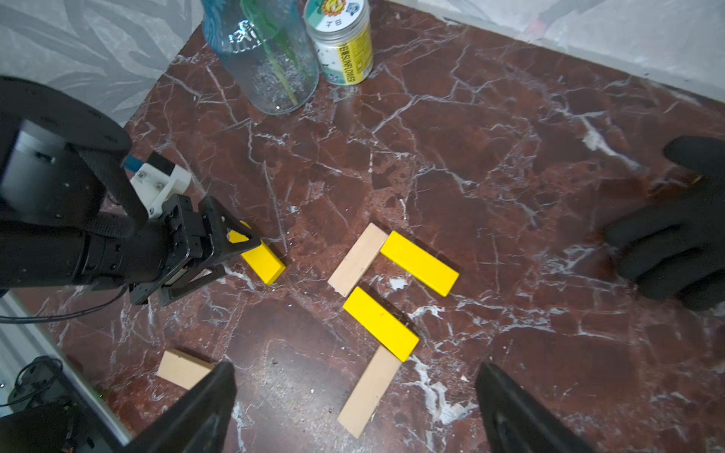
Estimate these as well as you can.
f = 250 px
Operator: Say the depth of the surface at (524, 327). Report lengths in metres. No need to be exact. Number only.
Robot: 0.28
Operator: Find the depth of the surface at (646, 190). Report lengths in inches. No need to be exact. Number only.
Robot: 12
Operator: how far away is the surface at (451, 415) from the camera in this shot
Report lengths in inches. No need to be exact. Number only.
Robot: 11
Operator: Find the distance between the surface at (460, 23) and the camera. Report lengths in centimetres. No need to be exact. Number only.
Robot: 39
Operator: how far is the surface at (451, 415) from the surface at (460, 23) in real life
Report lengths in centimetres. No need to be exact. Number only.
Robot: 50
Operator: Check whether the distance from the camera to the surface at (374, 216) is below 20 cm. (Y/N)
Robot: N
